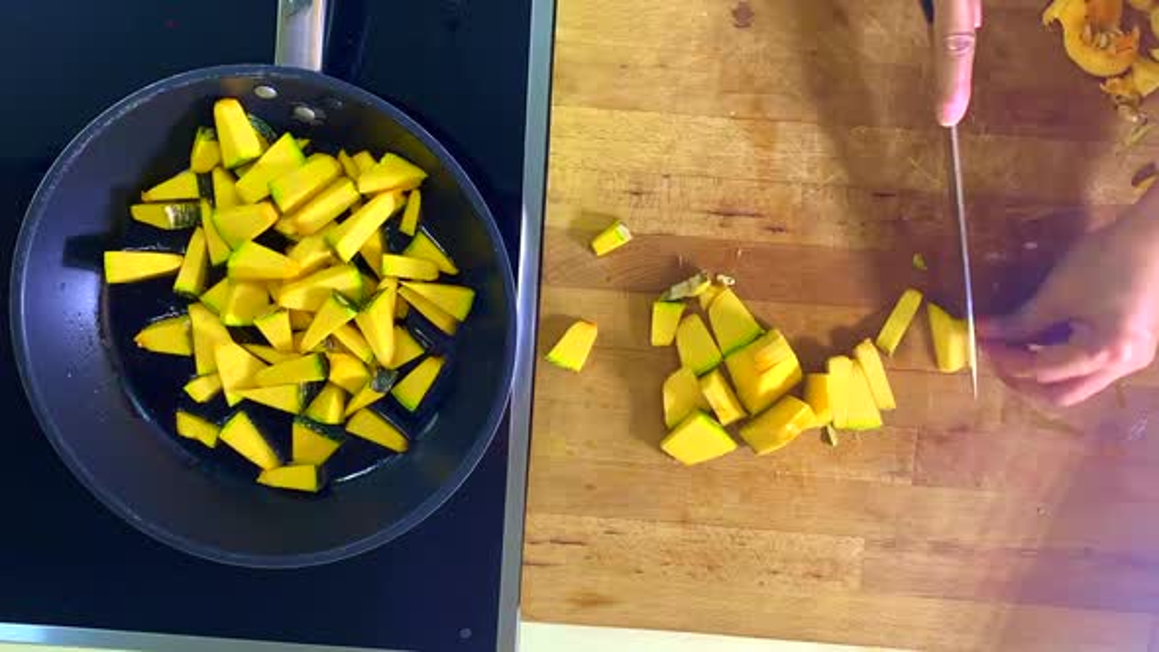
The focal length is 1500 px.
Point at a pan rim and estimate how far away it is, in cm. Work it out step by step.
Position in the image: (75, 460)
Edges: (55, 158), (448, 495)
Apparent span = √((448 - 55)² + (495 - 158)²) = 518 px
Physical span ≈ 27.7 cm
Depth = focal length · physical span / apparent span = 1500 · 27.7 / 518 = 80.2 cm
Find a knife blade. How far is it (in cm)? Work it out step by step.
Position in the image: (963, 246)
Edges: (951, 126), (977, 397)
Apparent span = √((977 - 951)² + (397 - 126)²) = 272 px
Physical span ≈ 15.4 cm
Depth = focal length · physical span / apparent span = 1500 · 15.4 / 272 = 84.9 cm
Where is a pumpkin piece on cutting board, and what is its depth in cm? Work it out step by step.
Position in the image: (759, 378)
Edges: (743, 403), (784, 338)
Apparent span = √((784 - 743)² + (403 - 338)²) = 77 px
Physical span ≈ 4.4 cm
Depth = focal length · physical span / apparent span = 1500 · 4.4 / 77 = 85.7 cm
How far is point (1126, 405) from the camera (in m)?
0.86
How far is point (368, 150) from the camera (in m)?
0.84
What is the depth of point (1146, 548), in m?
0.87
